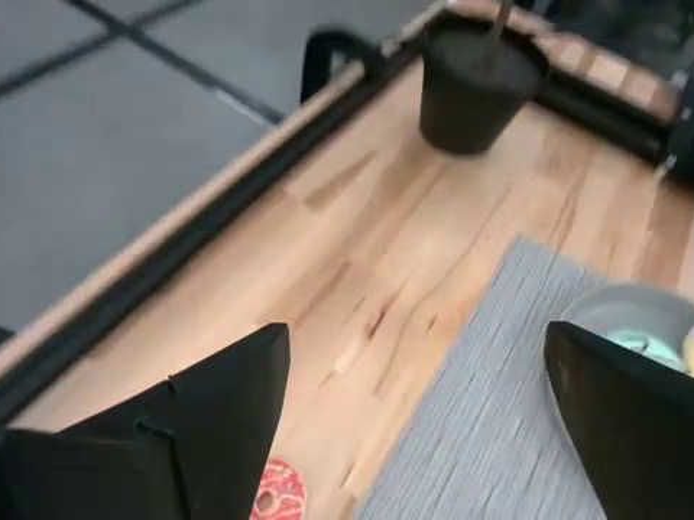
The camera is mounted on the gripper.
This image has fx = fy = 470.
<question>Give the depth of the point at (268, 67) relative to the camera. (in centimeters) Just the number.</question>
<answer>209.4</answer>
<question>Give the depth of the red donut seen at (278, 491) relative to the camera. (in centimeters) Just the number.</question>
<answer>28.8</answer>
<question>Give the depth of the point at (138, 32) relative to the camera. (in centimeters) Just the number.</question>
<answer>214.0</answer>
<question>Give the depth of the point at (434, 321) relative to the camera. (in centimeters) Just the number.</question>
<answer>38.6</answer>
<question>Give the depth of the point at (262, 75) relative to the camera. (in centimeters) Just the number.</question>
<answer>205.4</answer>
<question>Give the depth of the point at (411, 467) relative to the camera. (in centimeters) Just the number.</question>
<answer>31.5</answer>
